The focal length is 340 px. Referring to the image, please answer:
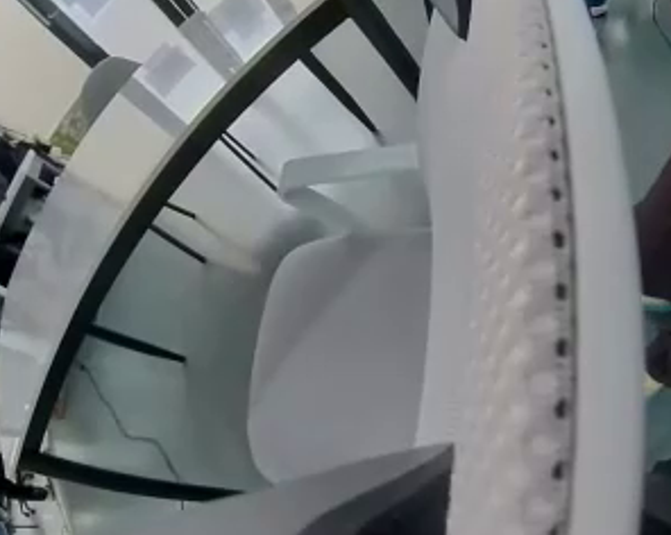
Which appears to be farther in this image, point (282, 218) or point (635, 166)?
point (282, 218)

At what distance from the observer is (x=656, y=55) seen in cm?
79.3

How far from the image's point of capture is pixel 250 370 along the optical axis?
4.161 ft

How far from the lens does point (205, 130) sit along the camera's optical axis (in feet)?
1.58

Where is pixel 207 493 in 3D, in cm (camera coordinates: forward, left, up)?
(87.4, 38.5, -58.6)

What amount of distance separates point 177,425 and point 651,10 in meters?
2.73

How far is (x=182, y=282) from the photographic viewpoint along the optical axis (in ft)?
5.59

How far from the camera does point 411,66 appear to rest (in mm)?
581

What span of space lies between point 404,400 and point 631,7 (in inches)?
73.53

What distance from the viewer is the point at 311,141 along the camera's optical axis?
1573 mm

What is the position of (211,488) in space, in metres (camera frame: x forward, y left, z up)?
(0.900, 0.379, -0.589)

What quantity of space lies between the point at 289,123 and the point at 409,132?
2.356 feet

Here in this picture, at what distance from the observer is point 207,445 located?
1.26 meters

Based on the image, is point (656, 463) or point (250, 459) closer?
point (656, 463)

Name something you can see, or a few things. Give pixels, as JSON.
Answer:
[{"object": "backrest", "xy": [524, 261]}]

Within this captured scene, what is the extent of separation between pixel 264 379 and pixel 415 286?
1.062 feet

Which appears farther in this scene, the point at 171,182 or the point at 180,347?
the point at 180,347

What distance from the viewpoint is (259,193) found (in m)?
1.63
